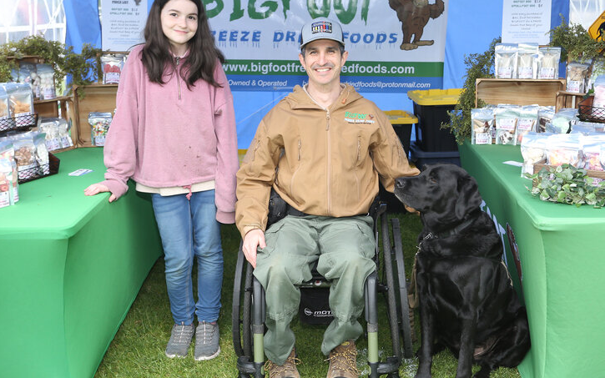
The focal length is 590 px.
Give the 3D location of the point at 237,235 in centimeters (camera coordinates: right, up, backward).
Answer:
(-51, -37, -462)

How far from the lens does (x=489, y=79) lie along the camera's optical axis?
3.76 meters

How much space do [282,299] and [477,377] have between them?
958 mm

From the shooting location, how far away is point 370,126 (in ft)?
8.63

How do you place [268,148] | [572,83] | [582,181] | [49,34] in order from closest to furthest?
[582,181], [268,148], [572,83], [49,34]

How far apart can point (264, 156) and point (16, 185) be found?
1031mm

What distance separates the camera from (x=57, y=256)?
84.0 inches

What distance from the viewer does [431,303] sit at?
2474 millimetres

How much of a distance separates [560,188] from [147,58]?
1.81 metres

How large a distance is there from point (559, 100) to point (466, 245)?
1.85m

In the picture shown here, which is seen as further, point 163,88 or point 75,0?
point 75,0

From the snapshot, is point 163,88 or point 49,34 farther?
point 49,34

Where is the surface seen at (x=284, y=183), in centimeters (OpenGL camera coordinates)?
(-8, 2, -264)

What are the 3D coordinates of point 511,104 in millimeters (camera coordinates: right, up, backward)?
(1366, 550, -3796)

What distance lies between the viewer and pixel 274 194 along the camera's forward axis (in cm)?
269

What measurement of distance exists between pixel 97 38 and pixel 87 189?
2.82 metres

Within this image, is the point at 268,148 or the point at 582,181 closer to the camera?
the point at 582,181

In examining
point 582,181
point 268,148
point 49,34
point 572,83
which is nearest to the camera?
point 582,181

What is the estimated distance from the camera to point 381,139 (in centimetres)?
268

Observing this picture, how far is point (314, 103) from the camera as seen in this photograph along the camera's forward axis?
261 cm

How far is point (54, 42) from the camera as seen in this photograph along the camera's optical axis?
3.47 meters

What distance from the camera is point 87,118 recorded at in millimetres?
3806

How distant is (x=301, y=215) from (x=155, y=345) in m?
1.04
